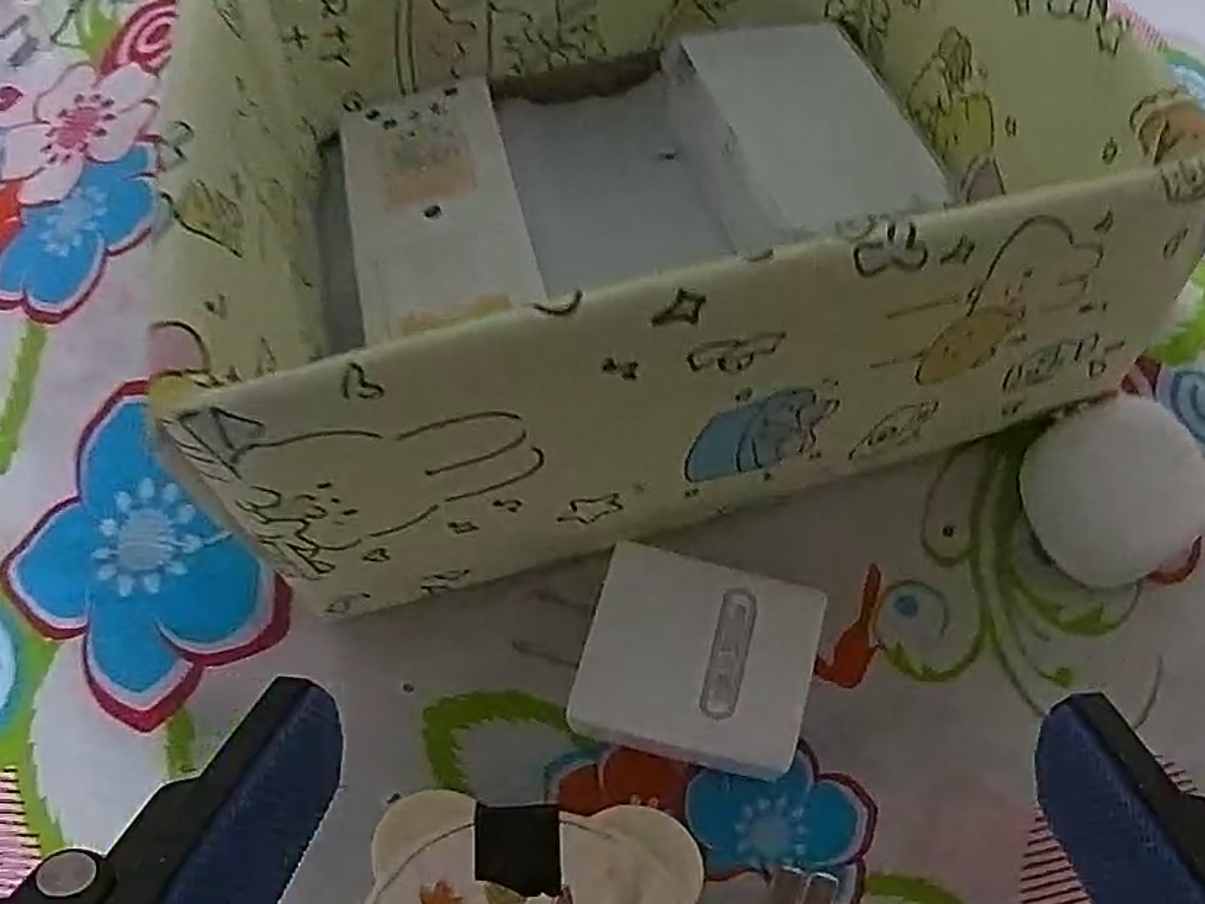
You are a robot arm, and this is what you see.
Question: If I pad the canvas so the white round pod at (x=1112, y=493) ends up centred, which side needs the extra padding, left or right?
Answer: right

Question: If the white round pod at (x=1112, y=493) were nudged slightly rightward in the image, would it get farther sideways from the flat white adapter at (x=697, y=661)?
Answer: yes

